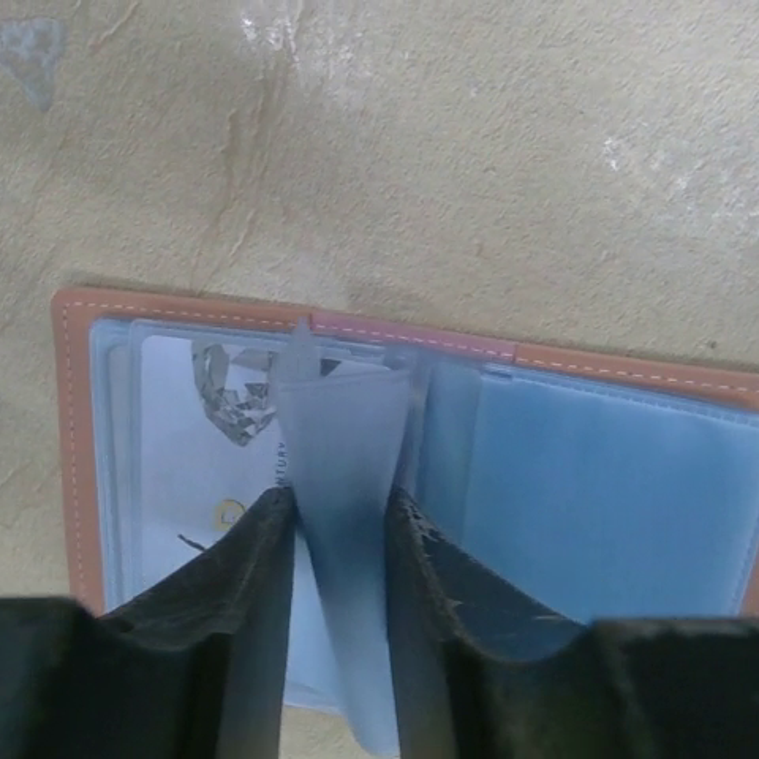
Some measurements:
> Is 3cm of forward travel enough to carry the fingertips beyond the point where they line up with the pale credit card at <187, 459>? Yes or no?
Yes.
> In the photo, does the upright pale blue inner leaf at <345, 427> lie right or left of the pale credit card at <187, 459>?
right
